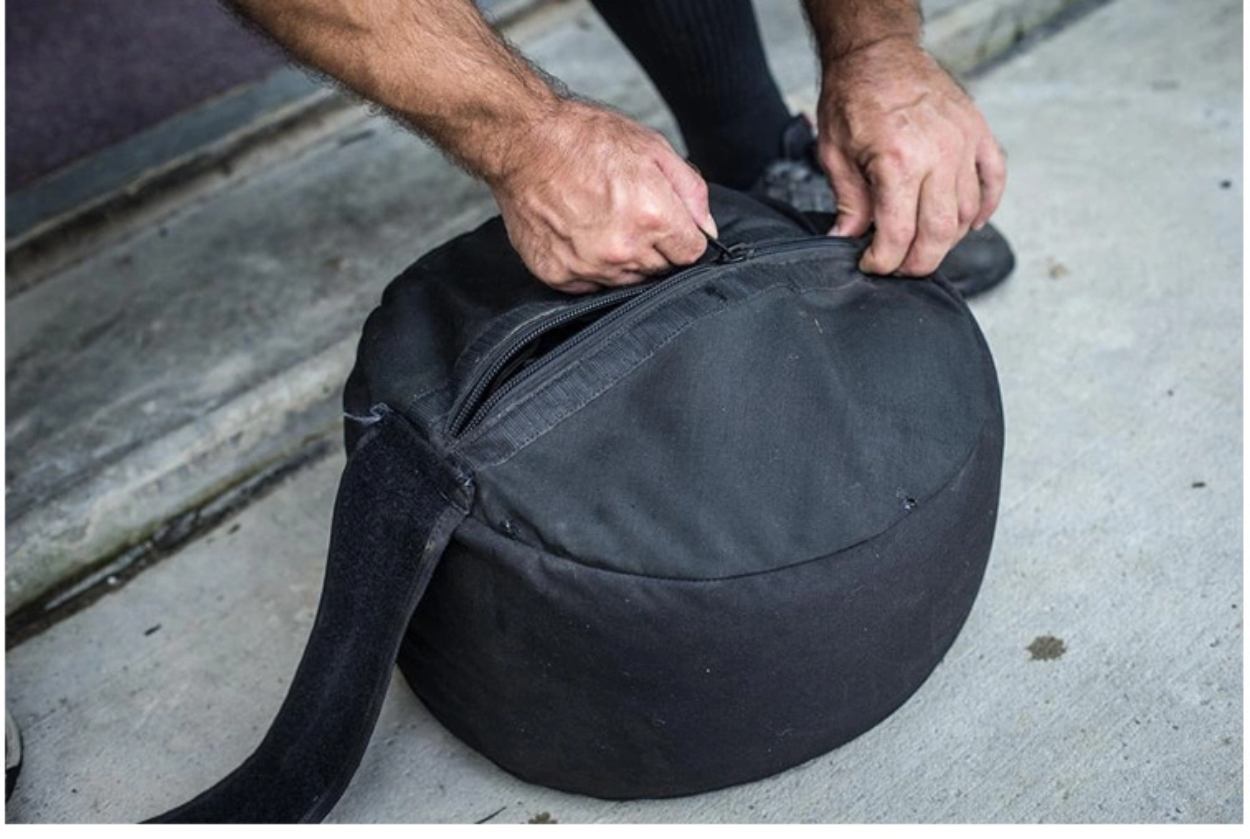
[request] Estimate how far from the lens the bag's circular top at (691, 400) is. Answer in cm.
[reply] 124.3 cm.
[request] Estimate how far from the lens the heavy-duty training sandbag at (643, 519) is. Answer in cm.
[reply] 121.6 cm.
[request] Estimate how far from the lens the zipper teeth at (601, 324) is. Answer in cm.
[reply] 126.0 cm.
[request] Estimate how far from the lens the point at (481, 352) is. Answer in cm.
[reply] 125.5 cm.
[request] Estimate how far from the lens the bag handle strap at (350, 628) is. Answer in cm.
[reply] 126.4 cm.
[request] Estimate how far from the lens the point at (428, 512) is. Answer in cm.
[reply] 123.0 cm.
